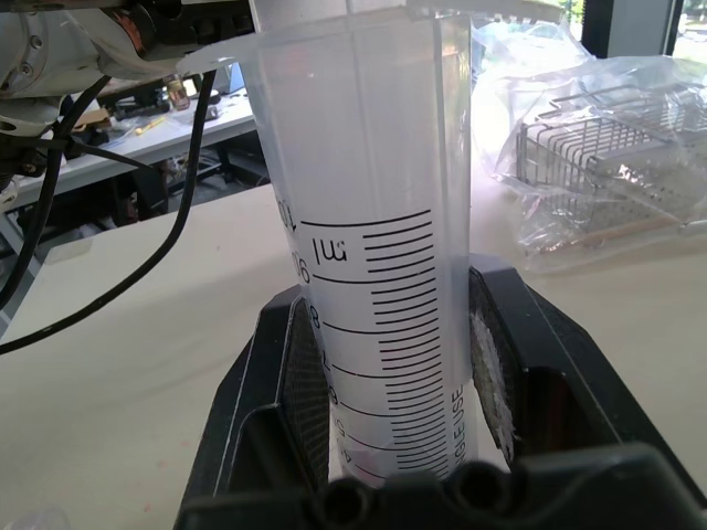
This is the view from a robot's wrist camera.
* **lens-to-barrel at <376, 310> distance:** 2.9 inches.
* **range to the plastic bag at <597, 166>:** 13.5 inches.
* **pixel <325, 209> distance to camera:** 2.7 inches.
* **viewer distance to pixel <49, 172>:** 8.6 inches.
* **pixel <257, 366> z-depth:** 2.7 inches.
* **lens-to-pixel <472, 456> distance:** 4.1 inches.
